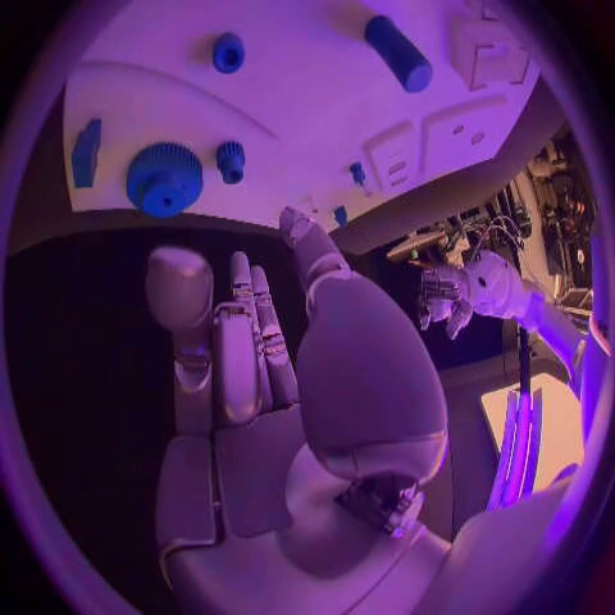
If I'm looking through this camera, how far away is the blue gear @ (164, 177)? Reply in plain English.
The estimated depth of the blue gear @ (164, 177) from the camera is 8.2 centimeters.

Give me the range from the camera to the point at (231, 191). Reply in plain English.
The camera sees the point at (231, 191) at a depth of 14.9 centimeters.

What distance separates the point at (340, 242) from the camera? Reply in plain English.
The distance between the lens and the point at (340, 242) is 45.5 centimeters.

